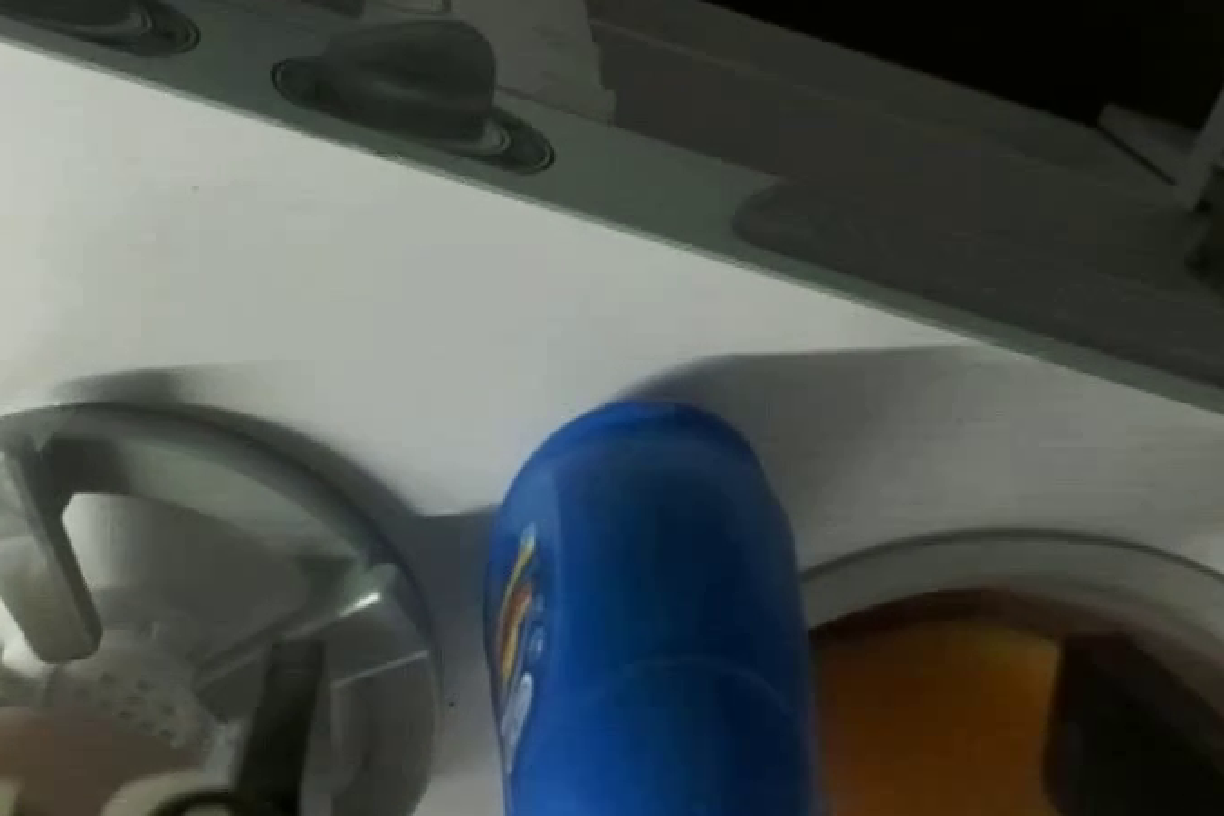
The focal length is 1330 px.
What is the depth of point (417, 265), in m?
0.228
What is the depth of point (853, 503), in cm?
24.8
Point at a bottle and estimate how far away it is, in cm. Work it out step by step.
Position in the image: (650, 621)
Opposite edges: (496, 710), (811, 682)
Span in the image = sqrt((811 - 496)^2 + (710 - 682)^2) = 316 px
Actual span ≈ 4.7 cm
Depth = focal length * actual span / span in the image = 1330 * 4.7 / 316 = 19.8 cm
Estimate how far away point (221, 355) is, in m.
0.239
